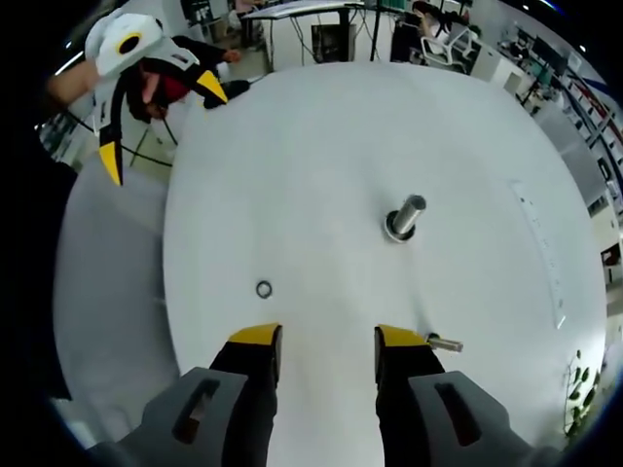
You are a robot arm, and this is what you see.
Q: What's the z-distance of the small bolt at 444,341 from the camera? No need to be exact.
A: 6 inches
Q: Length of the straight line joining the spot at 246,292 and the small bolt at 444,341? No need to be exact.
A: 8 inches
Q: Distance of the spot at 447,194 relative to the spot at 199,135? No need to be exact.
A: 17 inches
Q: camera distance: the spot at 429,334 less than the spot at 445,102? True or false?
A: True
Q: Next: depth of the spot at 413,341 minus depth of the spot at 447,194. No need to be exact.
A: -6 inches
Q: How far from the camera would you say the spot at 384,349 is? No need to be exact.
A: 3 inches
